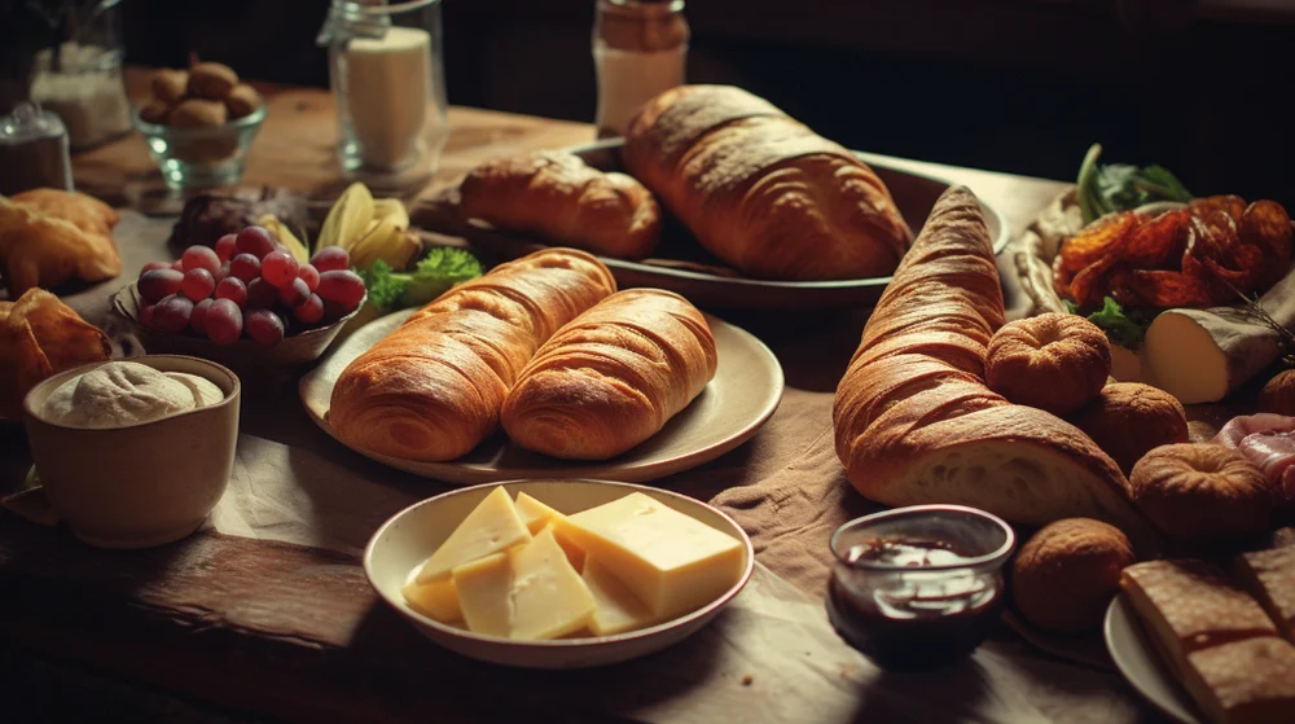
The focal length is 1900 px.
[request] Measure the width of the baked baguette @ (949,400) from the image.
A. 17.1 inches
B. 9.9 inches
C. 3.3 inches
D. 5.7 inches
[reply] D
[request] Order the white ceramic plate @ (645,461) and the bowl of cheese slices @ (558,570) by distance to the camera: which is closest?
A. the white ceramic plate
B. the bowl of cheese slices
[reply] B
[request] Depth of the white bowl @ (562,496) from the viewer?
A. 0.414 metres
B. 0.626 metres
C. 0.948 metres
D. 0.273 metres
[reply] C
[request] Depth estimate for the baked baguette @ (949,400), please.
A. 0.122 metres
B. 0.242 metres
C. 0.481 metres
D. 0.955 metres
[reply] D
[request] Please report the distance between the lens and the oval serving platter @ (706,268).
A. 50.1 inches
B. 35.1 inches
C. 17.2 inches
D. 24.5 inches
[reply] A
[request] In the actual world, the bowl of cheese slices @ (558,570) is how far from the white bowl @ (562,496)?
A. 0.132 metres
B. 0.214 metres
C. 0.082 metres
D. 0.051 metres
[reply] C
